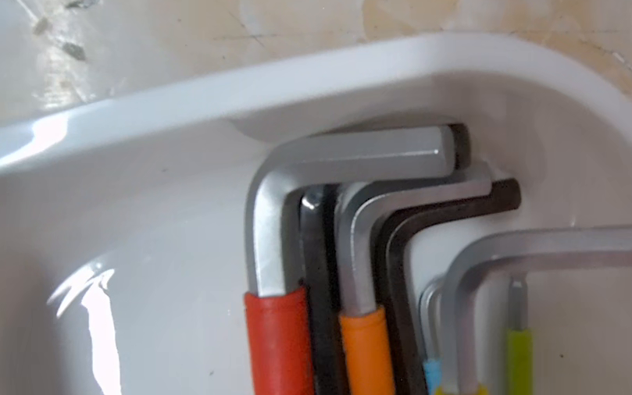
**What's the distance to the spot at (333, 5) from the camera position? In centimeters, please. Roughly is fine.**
It's about 15 cm away.

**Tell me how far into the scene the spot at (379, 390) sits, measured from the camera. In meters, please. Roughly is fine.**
Estimated at 0.14 m.

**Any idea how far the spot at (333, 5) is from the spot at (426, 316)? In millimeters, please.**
My estimate is 82 mm.

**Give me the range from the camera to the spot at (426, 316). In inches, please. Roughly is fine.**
The depth is 6 in.

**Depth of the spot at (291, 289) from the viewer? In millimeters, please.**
The depth is 134 mm.

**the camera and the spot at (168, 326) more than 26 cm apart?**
no

